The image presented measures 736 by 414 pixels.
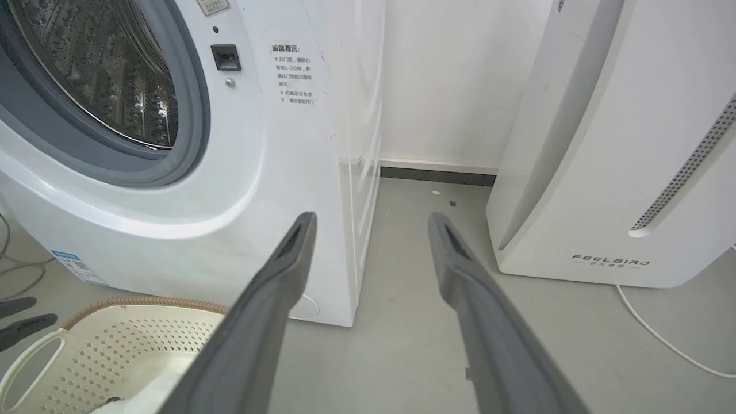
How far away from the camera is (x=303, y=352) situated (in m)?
0.524

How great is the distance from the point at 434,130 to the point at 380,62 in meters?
0.258

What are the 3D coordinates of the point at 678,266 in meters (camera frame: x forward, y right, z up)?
(0.527, 0.607, -0.122)

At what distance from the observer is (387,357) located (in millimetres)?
518

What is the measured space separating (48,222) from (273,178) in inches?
18.23

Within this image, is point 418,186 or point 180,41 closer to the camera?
point 180,41

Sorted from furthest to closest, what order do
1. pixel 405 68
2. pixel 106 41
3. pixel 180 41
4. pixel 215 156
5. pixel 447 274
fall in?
pixel 405 68, pixel 106 41, pixel 215 156, pixel 180 41, pixel 447 274

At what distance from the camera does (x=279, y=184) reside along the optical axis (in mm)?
314

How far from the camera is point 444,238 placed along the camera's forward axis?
0.319ft

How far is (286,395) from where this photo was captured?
1.546ft

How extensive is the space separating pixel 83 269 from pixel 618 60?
0.948 meters

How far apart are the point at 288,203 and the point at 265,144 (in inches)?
3.10

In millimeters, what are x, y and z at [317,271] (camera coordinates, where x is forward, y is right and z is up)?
(418, -73, -99)

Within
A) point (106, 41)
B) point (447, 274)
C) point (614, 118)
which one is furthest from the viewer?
point (106, 41)

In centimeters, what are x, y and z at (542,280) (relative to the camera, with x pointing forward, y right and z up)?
(63.1, 39.2, -17.2)

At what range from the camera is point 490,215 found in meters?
0.705

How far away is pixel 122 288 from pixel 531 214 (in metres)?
0.826

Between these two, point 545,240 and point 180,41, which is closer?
point 180,41

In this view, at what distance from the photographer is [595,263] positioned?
55.9cm

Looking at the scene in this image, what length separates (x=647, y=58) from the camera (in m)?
0.312

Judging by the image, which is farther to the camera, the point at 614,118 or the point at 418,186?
the point at 418,186

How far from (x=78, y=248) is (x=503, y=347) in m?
0.705

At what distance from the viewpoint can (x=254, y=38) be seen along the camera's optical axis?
8.59 inches
